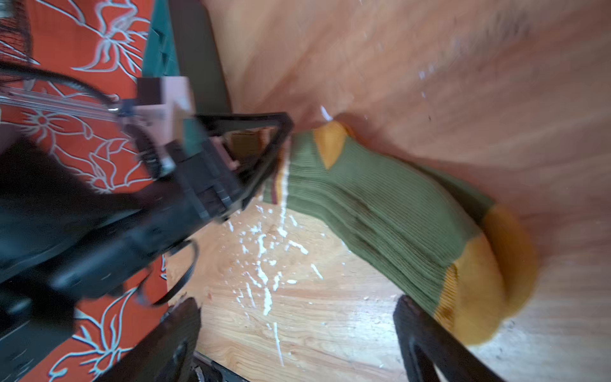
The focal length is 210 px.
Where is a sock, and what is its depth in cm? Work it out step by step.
Position in the image: (395, 216)
Edges: (371, 265), (432, 180)
Span in pixels = sqrt((432 - 371)**2 + (265 - 180)**2) = 105 px
Actual span ~ 7.9 cm
Distance = focal length * actual span / span in pixels = 210 * 7.9 / 105 = 15.8 cm
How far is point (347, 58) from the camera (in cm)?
20.3
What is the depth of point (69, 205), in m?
0.133
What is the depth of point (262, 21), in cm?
30.3
